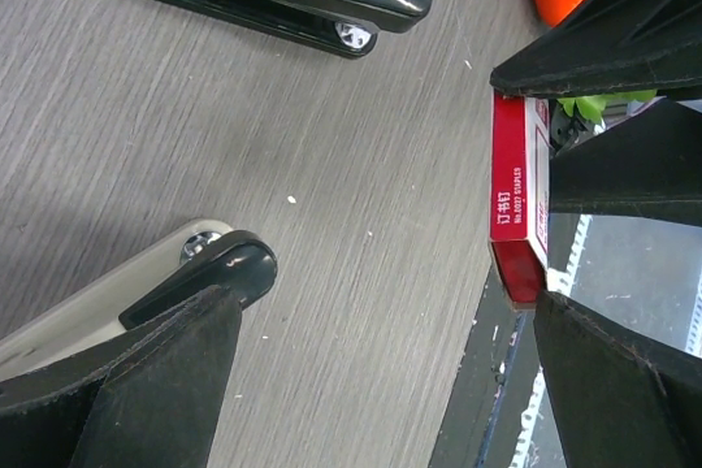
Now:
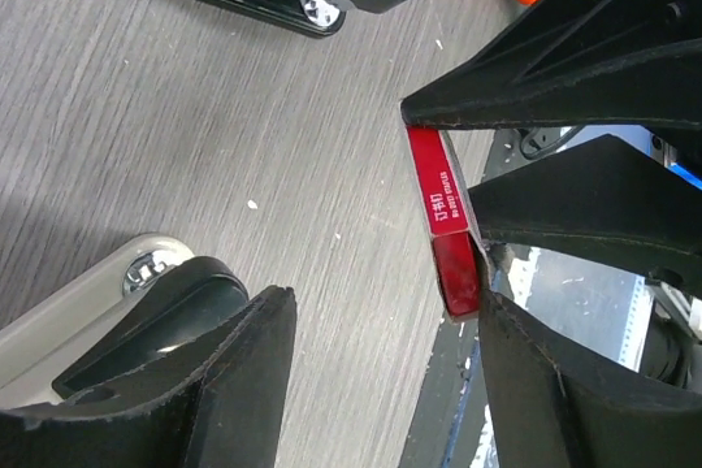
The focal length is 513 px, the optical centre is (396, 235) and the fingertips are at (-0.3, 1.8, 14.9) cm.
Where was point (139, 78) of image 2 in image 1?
[200, 90]
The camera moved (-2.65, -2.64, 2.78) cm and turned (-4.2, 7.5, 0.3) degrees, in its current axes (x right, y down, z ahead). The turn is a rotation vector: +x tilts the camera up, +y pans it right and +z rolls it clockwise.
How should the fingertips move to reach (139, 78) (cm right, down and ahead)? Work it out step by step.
Match in image 1: (200, 90)
Lens distortion: small
With the camera's turn undone = (200, 90) rotated by (4.2, -7.5, -0.3) degrees = (111, 39)
Disparity in y = 39 - 78 = -39 px
Pixels from centre = 39 - 235 = -196 px
Depth = (focal length · move down - pixels from centre · move ahead) / disparity = (513 · (-2.64) - (-196) · 2.78) / (-39) = (-1354.32 - (-544.88)) / (-39) = -809.44 / (-39) = 20.8 cm
Right of the camera = (x - centre x) · depth / focal length = (139 - 396) · 20.8 / 513 = -10.4 cm
Down from the camera = (y - centre y) · depth / focal length = (78 - 235) · 20.8 / 513 = -6.4 cm
Offset = (right, down, depth) - fingertips = (-10.4, -6.4, 20.8) - (-0.3, 1.8, 14.9) = (-10.1, -8.2, 5.9) cm
Is that point where the fingertips would close? no
